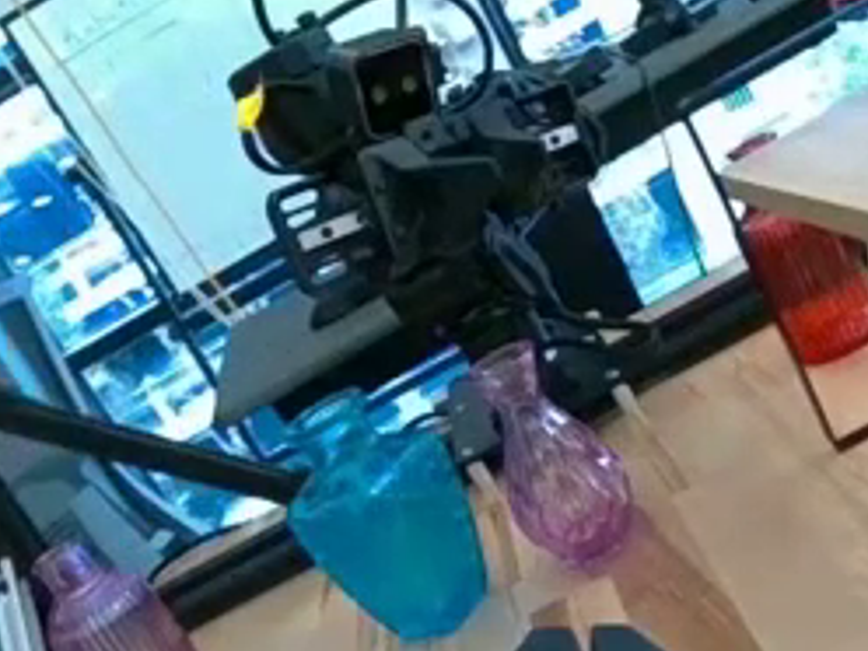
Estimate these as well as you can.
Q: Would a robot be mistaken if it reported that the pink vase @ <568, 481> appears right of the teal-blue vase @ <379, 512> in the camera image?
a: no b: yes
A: a
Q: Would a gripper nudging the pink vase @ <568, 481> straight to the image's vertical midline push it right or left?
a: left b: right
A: a
